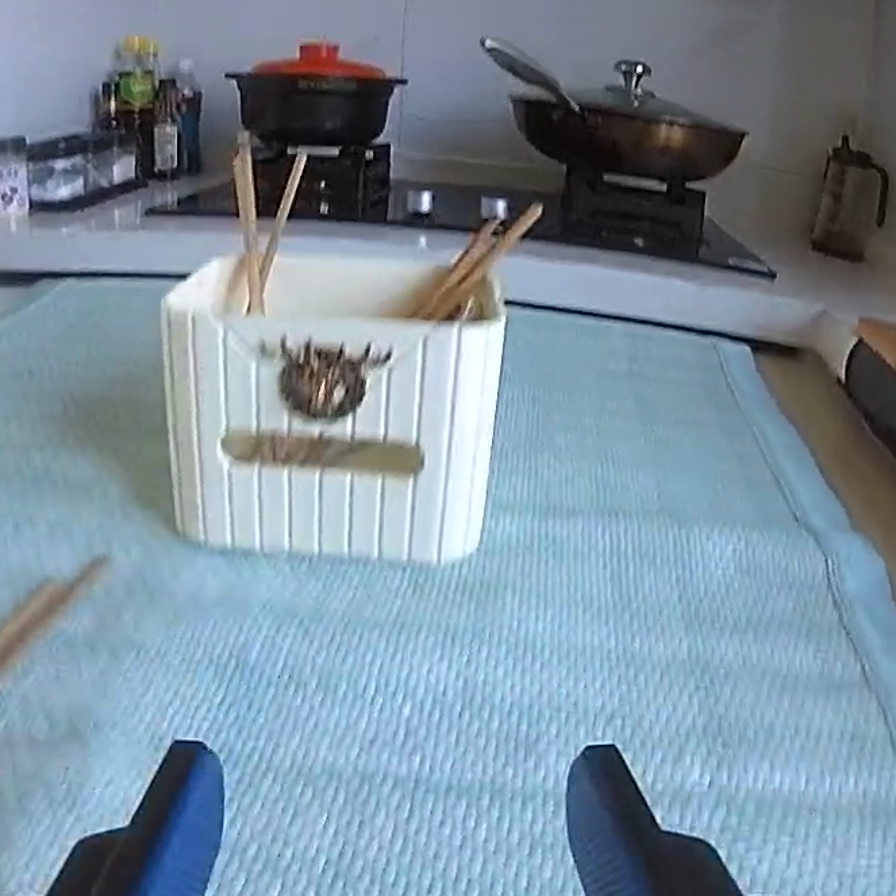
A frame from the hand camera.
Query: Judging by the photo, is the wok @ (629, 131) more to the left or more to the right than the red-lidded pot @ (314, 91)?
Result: right
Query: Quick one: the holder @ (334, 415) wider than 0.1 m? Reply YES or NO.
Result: YES
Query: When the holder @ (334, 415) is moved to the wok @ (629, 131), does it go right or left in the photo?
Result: right
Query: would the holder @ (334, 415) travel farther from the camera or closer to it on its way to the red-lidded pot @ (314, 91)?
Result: farther
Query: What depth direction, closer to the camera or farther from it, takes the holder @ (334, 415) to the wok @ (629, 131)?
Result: farther
